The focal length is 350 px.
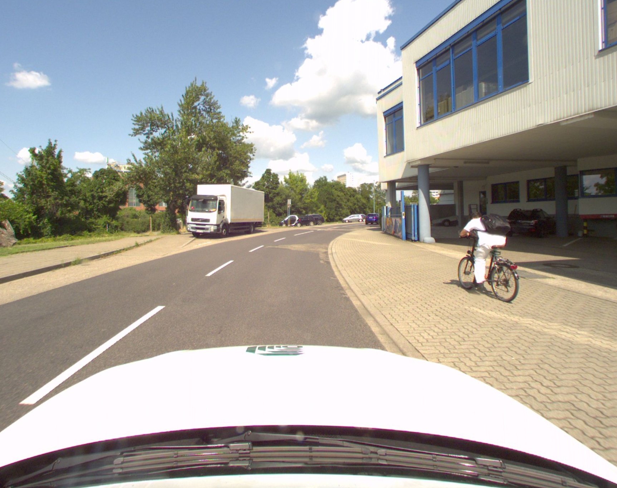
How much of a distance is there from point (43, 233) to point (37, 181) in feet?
15.6

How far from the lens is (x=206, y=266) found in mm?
10514

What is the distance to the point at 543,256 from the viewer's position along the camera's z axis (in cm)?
1329

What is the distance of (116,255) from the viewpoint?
12891 millimetres

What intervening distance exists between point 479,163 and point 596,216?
23.1 ft

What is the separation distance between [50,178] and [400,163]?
30497mm

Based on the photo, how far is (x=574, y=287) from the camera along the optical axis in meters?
7.60

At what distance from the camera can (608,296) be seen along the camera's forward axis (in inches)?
267

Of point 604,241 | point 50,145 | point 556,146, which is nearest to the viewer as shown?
point 556,146

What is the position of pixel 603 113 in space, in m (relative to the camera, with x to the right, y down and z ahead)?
(8.52, -3.81, 10.90)

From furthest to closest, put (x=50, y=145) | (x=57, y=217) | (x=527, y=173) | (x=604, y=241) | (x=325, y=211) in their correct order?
(x=325, y=211), (x=57, y=217), (x=50, y=145), (x=527, y=173), (x=604, y=241)

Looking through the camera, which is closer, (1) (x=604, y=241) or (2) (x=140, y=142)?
(1) (x=604, y=241)

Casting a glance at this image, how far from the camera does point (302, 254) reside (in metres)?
14.3

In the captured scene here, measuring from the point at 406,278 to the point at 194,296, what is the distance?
16.6 ft

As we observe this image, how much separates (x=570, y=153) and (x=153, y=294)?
68.1ft

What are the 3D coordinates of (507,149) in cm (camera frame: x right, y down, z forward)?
(898, -430, 1672)

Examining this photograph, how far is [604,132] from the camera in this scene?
13997 millimetres

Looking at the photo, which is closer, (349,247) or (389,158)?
(349,247)

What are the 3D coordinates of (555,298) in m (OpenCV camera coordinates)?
(4.22, 0.89, 6.68)

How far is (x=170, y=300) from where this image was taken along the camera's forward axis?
6.16 m

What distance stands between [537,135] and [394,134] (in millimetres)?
12590

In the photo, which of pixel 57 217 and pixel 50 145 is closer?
pixel 50 145

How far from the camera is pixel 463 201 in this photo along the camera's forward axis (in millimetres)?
29383
